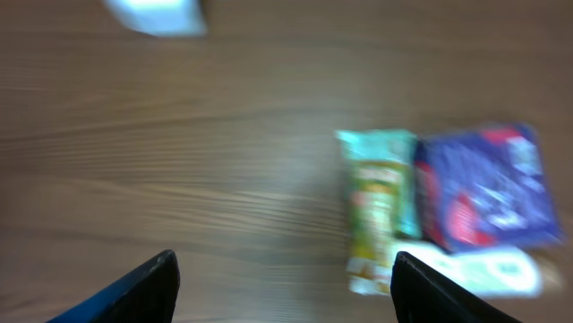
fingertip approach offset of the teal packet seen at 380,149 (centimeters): 25.4
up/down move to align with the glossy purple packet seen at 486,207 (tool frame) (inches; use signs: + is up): -3.9
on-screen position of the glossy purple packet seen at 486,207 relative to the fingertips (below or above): above
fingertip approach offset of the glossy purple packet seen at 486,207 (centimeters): 18.3
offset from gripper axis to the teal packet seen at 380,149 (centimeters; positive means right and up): 11.6, -6.3
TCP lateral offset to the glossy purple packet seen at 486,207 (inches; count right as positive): 8.3
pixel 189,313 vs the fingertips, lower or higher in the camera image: lower
